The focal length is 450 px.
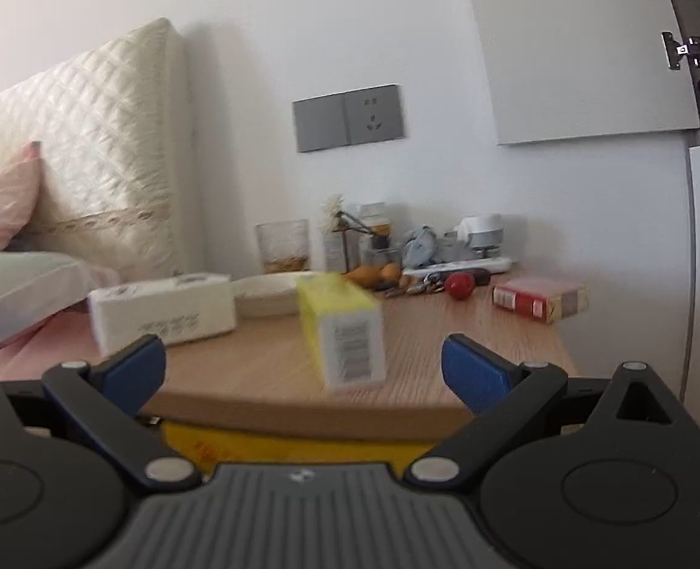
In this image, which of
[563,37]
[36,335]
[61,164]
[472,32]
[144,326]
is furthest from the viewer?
[61,164]

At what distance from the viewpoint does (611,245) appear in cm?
63.2

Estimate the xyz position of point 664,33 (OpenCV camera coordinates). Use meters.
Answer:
(0.507, -0.363, 0.501)

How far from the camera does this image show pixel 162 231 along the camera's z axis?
67.2 cm

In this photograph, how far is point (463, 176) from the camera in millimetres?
669

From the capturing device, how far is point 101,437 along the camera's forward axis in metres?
0.063

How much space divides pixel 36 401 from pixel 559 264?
0.708 metres

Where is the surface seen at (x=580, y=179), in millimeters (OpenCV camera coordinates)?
(358, -150, 623)

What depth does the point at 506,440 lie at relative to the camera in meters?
0.068

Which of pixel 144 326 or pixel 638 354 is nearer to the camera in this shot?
pixel 144 326

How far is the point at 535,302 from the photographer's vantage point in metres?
0.365

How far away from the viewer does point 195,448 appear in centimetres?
36.2

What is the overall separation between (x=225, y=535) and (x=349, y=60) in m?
0.733

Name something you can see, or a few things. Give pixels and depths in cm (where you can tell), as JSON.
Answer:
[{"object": "glass", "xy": [284, 245]}, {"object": "red pack", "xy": [539, 301], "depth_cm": 36.0}, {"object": "table", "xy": [418, 377], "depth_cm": 29.3}, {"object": "red ball", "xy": [457, 285], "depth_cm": 47.4}]

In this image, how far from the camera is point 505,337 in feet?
1.135

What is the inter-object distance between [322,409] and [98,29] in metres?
0.941

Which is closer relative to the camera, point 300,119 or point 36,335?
point 36,335

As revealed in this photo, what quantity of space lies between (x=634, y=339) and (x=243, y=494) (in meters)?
0.776
